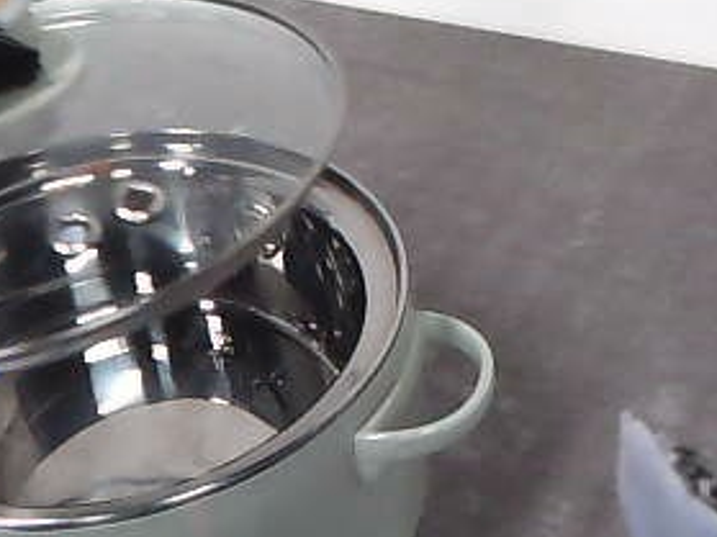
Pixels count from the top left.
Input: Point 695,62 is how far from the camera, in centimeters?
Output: 82.8
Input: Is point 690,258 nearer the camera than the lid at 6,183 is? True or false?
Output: false
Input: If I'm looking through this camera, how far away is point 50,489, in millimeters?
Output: 517
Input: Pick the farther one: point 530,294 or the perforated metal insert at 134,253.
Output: point 530,294
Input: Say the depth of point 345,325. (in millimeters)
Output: 479
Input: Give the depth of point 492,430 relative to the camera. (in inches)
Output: 22.2
